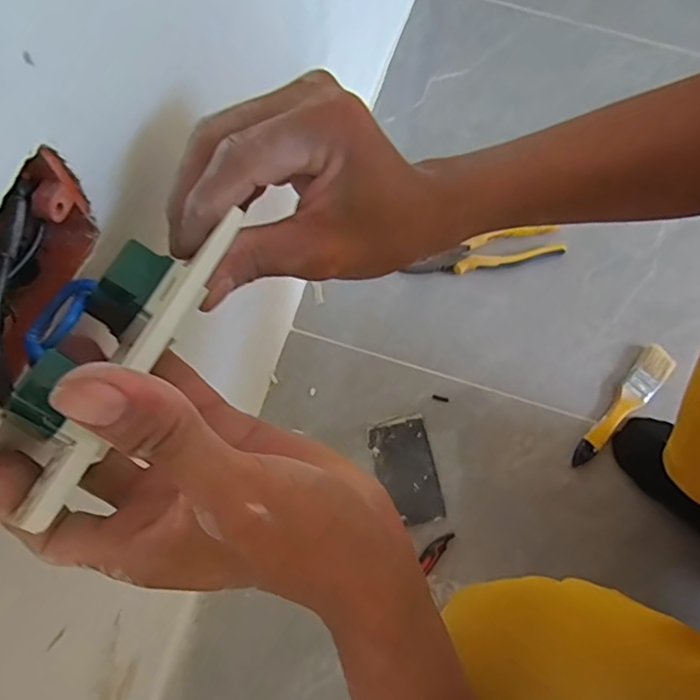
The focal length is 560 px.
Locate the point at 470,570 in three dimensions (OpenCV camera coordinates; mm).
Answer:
(132, 241, 610)

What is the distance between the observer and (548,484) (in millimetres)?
645

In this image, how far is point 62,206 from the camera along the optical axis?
7.55 inches

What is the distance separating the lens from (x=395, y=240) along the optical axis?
235 millimetres

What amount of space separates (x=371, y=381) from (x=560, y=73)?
1.692ft

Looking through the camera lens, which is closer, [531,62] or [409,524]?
[409,524]

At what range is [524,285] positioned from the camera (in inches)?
27.23

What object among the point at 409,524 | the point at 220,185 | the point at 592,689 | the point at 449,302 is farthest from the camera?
the point at 449,302

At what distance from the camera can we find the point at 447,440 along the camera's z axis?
0.654 m

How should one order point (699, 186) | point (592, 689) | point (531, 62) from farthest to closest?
point (531, 62) → point (699, 186) → point (592, 689)

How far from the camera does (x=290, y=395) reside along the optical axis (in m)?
0.668

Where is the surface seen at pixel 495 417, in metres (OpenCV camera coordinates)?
(0.174, 0.080, 0.667)

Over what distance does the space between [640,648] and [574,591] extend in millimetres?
40

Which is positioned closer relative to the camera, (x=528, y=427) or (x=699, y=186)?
(x=699, y=186)

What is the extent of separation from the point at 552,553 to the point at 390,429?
0.226 m

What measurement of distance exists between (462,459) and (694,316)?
0.362 m

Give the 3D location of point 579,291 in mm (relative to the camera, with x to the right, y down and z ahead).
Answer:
(288, -73, 700)

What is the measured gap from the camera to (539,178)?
0.271 meters

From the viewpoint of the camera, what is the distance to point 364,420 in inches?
26.35

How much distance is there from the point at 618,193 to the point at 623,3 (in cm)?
89.0

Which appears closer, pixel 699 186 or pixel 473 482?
pixel 699 186

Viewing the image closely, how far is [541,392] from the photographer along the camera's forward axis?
678mm

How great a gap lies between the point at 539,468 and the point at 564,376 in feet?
0.390
